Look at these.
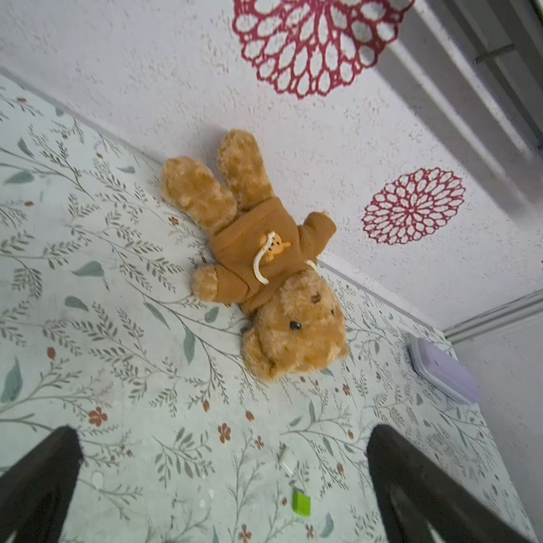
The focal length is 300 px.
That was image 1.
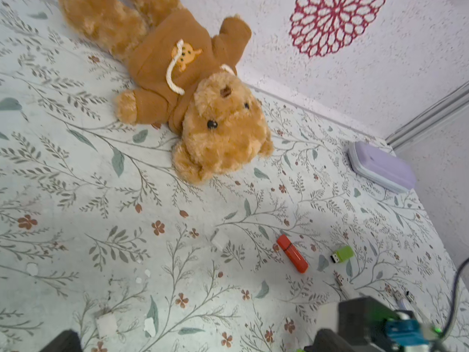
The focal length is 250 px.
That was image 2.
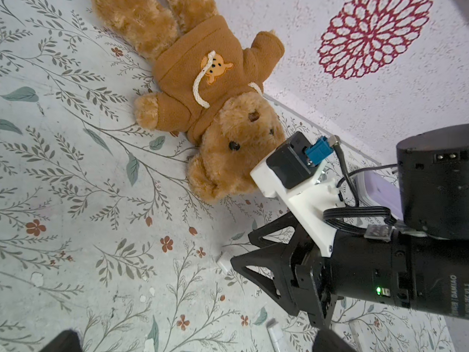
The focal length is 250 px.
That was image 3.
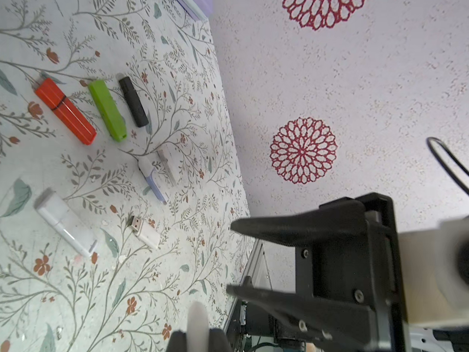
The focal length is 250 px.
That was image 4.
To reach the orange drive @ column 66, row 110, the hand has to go left.
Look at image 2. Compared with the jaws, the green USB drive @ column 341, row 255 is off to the right.
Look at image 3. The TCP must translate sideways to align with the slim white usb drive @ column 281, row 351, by 95 mm right.
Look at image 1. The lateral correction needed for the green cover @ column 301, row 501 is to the right.
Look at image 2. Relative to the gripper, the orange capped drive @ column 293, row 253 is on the right.
